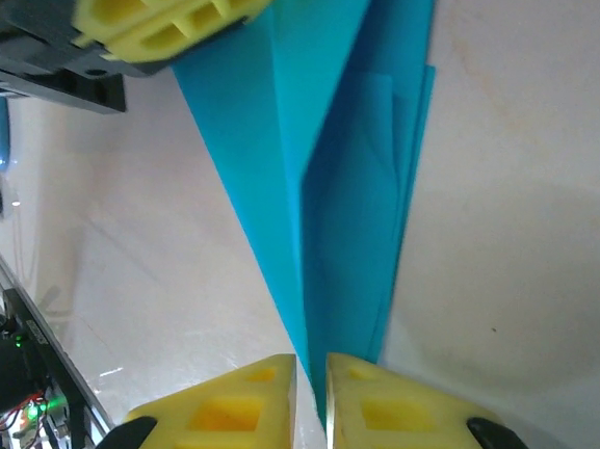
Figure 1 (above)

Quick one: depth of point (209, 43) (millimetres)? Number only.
111

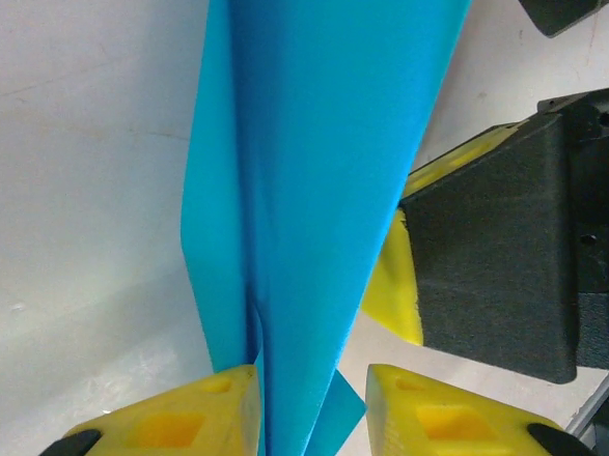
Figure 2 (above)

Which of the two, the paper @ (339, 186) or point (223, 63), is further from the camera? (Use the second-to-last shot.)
point (223, 63)

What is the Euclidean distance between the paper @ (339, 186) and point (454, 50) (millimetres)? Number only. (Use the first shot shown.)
38

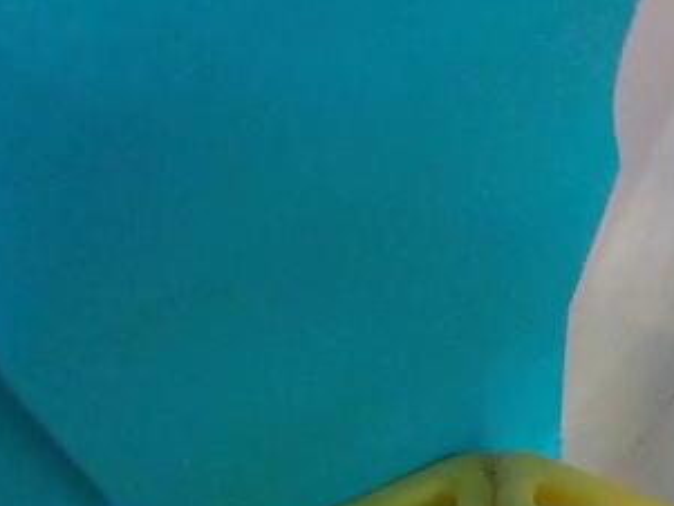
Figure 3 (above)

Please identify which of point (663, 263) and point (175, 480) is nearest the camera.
point (175, 480)

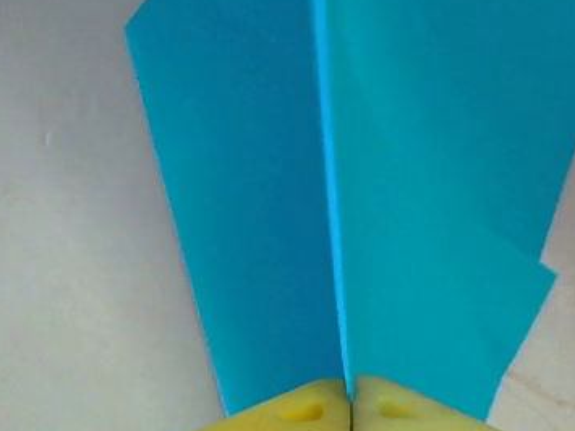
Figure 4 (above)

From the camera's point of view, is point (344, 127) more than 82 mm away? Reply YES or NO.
YES

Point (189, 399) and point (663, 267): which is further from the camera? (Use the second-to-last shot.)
point (663, 267)

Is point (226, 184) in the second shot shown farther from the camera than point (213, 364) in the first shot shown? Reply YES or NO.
NO

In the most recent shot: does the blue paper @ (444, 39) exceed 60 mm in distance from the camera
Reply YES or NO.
YES

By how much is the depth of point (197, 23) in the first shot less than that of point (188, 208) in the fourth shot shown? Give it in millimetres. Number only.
26

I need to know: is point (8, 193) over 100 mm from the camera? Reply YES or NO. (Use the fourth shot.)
YES

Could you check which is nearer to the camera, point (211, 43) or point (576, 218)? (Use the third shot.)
point (211, 43)

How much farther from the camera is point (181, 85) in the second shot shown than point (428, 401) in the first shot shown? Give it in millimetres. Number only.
34

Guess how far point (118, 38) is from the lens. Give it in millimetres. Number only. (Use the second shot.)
94

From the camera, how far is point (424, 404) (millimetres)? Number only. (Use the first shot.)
68

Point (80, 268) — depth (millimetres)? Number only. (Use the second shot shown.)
97

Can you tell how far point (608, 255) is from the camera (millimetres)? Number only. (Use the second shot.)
88

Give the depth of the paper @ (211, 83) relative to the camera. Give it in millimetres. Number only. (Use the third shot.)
61

